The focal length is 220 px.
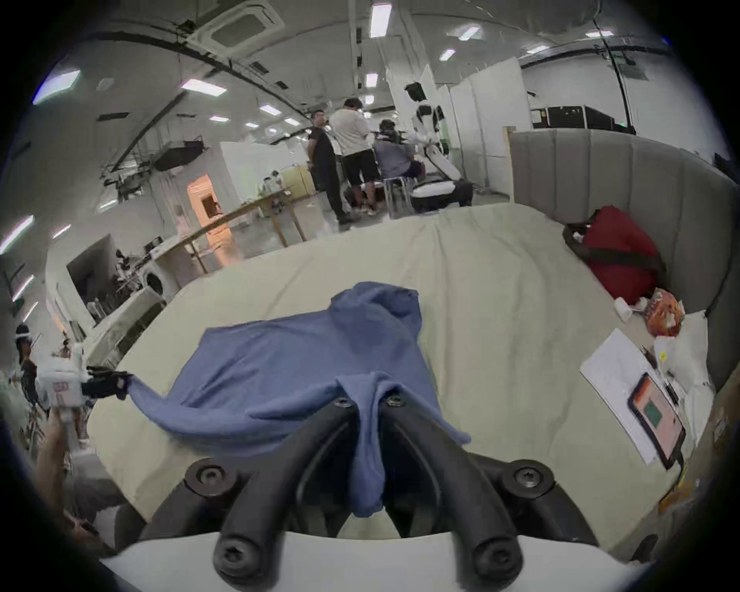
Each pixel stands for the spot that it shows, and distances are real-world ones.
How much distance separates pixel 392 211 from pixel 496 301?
276.7 centimetres

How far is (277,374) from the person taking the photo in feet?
1.203

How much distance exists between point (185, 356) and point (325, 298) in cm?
47.1

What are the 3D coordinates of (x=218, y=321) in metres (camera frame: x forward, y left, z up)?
(0.604, 0.497, -0.081)

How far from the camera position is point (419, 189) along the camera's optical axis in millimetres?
2191

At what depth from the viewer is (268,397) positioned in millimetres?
327

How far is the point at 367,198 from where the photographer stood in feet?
9.487

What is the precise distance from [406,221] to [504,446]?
0.889 m

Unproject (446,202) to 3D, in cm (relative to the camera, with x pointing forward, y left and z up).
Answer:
(211.5, -81.2, 100.8)

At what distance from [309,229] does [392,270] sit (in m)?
3.073

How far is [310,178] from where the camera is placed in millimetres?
6920

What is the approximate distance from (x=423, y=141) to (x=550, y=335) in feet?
7.275

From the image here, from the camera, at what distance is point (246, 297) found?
686mm

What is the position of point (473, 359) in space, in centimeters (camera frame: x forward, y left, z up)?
(30.1, -15.8, -9.6)

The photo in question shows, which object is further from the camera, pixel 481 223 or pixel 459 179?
pixel 459 179

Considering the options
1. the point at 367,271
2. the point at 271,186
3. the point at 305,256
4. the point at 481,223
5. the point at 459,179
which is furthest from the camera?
the point at 271,186

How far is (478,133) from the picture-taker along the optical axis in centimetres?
229.9

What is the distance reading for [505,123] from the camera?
1.704 metres

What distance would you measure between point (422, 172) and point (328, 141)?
1382 mm

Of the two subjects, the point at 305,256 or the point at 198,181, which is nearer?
the point at 305,256

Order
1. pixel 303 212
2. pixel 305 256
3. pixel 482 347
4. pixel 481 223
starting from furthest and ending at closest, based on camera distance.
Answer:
1. pixel 303 212
2. pixel 305 256
3. pixel 481 223
4. pixel 482 347

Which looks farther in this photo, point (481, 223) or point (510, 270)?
point (481, 223)

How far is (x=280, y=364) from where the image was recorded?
1.268 ft
